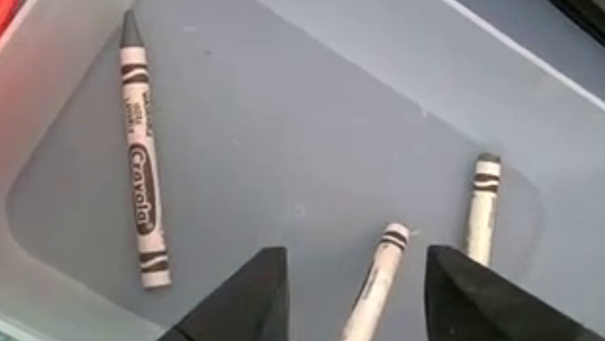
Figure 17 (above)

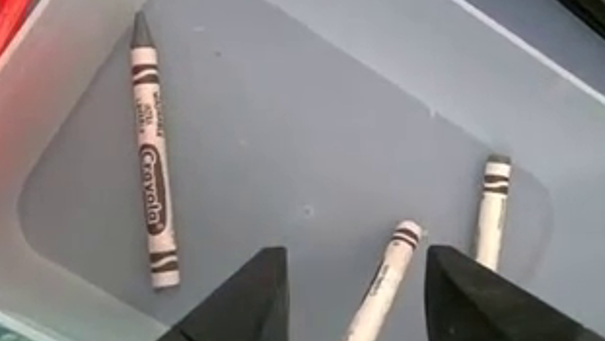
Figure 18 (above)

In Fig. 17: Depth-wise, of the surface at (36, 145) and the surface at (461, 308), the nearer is the surface at (461, 308).
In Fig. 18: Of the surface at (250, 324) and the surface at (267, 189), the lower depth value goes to the surface at (250, 324).
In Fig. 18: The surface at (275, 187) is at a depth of 8.4 inches.
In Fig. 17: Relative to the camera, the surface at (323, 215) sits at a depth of 8.6 inches.
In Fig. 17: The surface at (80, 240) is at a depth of 7.9 inches.
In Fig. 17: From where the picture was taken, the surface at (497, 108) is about 8.0 inches away.
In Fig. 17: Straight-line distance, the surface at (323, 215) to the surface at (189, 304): 2.1 inches.
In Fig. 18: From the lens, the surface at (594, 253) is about 8.5 inches away.
